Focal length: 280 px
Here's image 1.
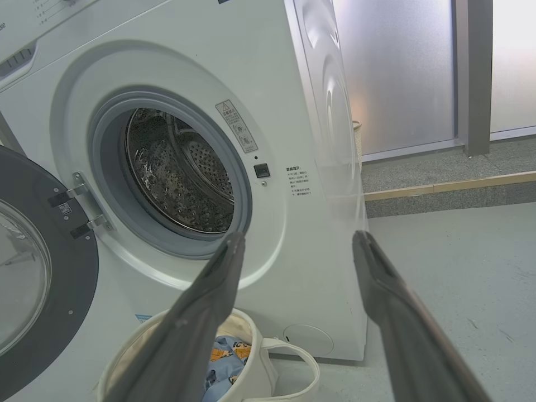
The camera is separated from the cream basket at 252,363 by 45.9 centimeters.
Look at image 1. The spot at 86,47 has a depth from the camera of 43.9 centimeters.
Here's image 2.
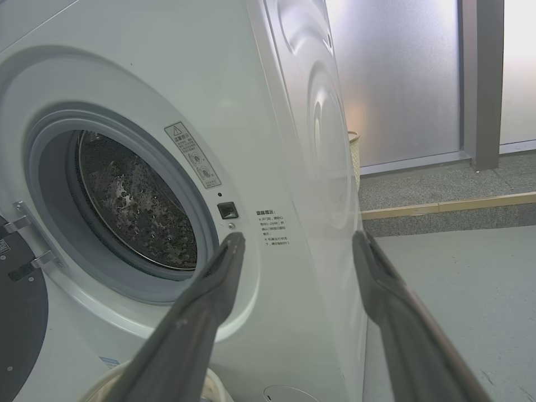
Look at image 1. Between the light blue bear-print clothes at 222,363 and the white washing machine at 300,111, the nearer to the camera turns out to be the white washing machine.
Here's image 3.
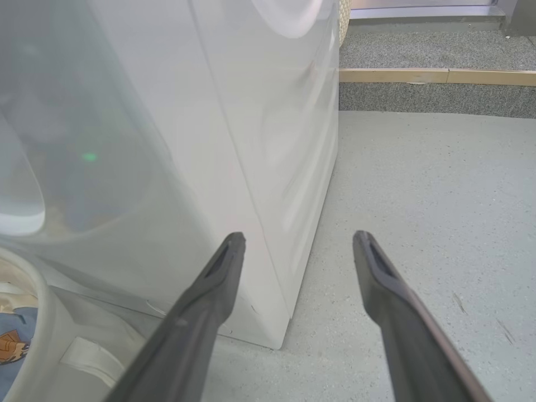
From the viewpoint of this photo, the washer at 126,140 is 12.1 centimeters away.
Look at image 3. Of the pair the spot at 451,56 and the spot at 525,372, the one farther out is the spot at 451,56.
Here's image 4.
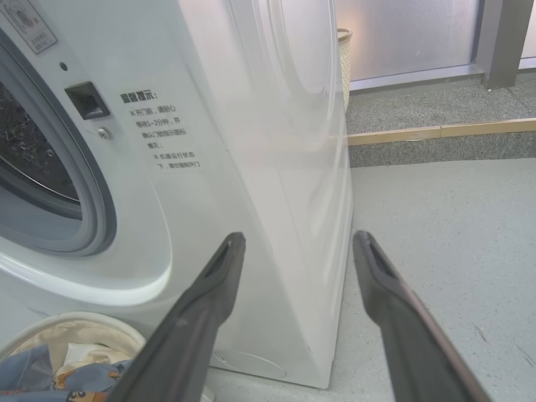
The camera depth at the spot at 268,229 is 20.4 centimeters.
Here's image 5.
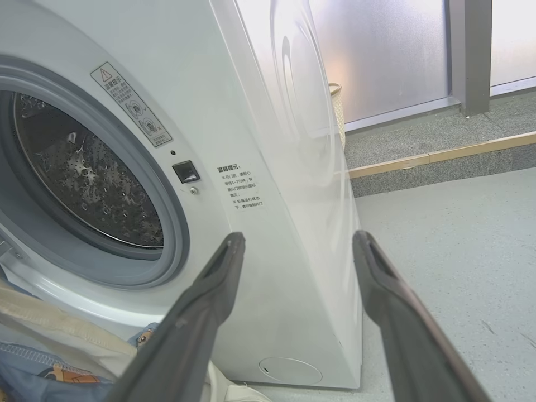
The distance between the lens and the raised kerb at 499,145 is 76.1 centimeters.
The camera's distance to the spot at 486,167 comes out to 80.8 centimeters.
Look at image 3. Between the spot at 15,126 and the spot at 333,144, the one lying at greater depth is the spot at 333,144.
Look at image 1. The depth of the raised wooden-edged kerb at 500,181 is 88.1 centimeters.
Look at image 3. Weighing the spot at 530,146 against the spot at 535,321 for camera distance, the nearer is the spot at 535,321.
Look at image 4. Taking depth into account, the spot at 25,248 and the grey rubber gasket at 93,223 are 20.4 centimeters apart.
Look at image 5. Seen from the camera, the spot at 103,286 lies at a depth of 49.5 centimeters.
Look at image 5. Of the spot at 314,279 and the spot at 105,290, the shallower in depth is the spot at 314,279.
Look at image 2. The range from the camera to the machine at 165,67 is 27.7 centimeters.
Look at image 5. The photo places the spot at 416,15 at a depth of 89.6 centimeters.
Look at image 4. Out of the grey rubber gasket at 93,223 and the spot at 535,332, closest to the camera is the grey rubber gasket at 93,223.
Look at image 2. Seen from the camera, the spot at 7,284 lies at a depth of 48.4 centimeters.
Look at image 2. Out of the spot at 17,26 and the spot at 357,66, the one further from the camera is the spot at 357,66.
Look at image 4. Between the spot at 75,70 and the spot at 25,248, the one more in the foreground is the spot at 75,70.
